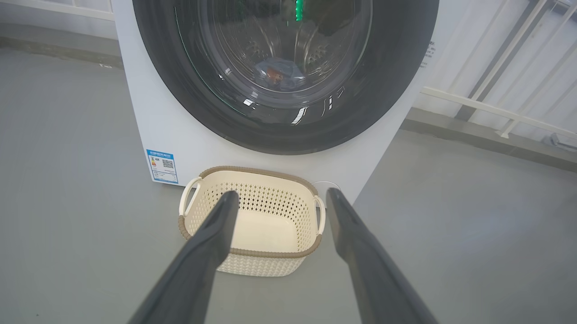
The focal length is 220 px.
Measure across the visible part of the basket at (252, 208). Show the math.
Physical span ≈ 22.3 cm
Opposite edges: (243, 274), (258, 169)
Span in pixels = √((258 - 243)² + (274 - 169)²) = 106 px
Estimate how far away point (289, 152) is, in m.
0.464
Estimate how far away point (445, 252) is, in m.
0.624
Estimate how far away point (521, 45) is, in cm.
99.0
